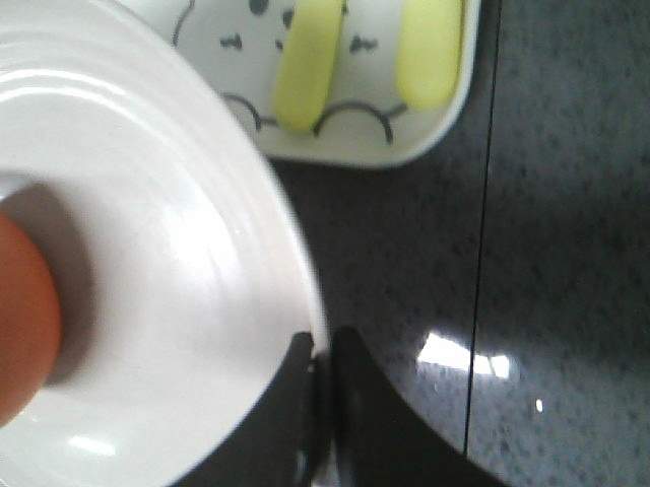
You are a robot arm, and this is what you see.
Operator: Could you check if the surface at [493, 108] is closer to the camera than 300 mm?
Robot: Yes.
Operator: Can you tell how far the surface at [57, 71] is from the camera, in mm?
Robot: 127 mm.
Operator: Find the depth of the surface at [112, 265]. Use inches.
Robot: 5.5 in.
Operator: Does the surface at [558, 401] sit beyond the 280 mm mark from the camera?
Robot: No.
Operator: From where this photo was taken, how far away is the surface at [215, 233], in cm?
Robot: 12.6 cm.
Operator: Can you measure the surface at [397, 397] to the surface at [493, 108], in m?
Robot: 0.132 m.
